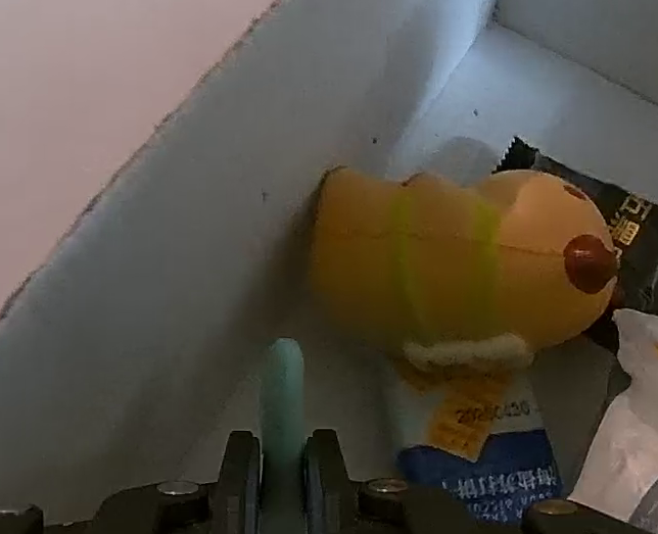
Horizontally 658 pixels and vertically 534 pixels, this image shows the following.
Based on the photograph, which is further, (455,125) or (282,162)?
(455,125)

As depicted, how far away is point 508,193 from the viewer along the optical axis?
176 millimetres

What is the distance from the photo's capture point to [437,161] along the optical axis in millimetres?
250

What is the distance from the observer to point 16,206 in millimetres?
244

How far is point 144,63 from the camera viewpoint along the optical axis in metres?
0.273

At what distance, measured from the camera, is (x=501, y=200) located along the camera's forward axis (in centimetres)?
17.4

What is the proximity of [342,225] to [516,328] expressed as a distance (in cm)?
4.9

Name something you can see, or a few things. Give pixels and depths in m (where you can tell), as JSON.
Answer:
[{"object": "cardboard box", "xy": [370, 68], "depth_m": 0.190}, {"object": "yellow plush toy", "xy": [452, 273], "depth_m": 0.170}, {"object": "black snack packet", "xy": [656, 252], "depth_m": 0.199}, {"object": "pale green flat strip", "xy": [285, 405]}]

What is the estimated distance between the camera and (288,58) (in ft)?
0.480

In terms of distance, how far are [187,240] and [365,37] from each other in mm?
69

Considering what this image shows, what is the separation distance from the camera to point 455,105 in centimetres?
26.1

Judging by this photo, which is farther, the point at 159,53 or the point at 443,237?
the point at 159,53

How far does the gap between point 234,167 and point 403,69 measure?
0.279 feet

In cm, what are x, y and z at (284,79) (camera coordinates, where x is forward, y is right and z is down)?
(15.0, -0.9, -3.8)

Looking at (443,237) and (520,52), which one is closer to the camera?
(443,237)

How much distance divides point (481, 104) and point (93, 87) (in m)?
0.141

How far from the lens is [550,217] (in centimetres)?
16.9

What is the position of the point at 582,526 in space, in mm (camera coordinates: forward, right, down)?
(89, 32, 33)
